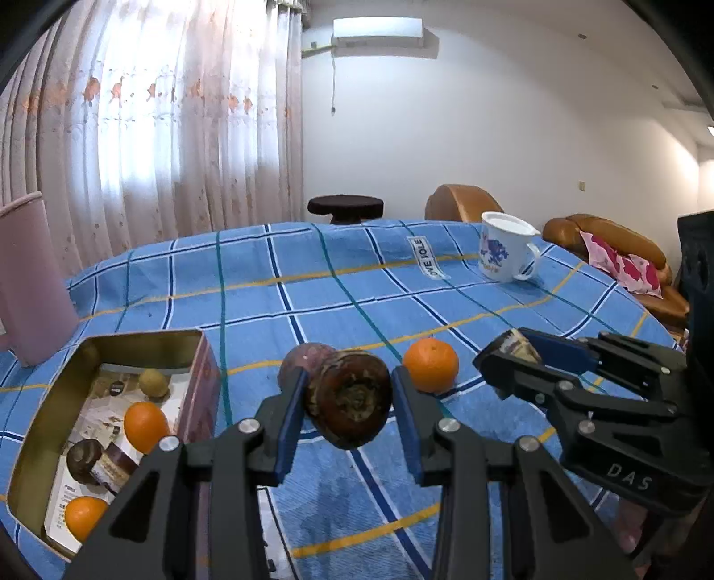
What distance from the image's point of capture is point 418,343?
21.3cm

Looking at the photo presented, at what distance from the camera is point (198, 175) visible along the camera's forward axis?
1097 millimetres

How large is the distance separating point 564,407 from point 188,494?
0.441 ft

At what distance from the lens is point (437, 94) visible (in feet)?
5.913

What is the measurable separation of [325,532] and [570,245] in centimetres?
265.1

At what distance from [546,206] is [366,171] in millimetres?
1846

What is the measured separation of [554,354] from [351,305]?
0.759 feet

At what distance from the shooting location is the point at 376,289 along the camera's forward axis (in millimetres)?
358

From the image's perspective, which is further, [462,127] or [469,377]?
[462,127]

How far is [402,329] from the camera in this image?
0.283 meters

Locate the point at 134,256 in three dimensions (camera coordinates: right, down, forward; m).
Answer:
(-0.338, -0.077, 0.327)

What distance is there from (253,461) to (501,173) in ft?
9.081

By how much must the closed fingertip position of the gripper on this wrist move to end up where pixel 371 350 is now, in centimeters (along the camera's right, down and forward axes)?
(2.1, 0.8, 12.3)

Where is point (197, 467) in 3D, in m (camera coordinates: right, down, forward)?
(-0.045, 0.048, 0.062)

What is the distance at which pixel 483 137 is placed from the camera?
1.918 m

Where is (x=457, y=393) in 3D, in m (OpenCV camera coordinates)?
(0.090, 0.073, 0.206)

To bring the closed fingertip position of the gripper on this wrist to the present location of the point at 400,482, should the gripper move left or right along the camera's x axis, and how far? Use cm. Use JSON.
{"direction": "right", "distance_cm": 3.2}

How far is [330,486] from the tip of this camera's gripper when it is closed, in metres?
0.076

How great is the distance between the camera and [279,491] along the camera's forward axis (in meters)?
0.132

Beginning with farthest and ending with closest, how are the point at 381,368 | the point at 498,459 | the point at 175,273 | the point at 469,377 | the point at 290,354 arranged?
the point at 175,273 > the point at 469,377 > the point at 290,354 > the point at 381,368 > the point at 498,459

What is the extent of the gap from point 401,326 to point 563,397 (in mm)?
211

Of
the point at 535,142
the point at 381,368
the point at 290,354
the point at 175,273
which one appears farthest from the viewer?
the point at 535,142

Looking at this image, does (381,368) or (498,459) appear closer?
(498,459)

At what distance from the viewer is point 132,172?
779 mm

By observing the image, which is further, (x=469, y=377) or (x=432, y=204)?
(x=432, y=204)

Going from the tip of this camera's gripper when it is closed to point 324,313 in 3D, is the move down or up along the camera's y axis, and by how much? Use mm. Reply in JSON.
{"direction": "up", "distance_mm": 25}

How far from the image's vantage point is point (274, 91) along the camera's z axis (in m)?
1.546
